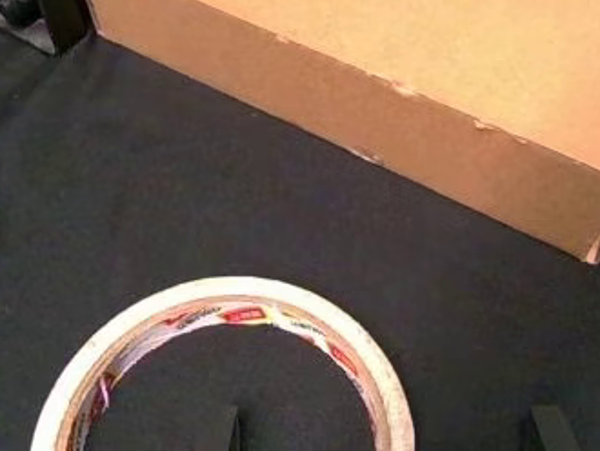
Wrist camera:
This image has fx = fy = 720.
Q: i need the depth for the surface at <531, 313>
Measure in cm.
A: 20.2
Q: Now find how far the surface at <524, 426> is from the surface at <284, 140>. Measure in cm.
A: 11.9
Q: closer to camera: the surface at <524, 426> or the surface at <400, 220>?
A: surface at <524, 426>
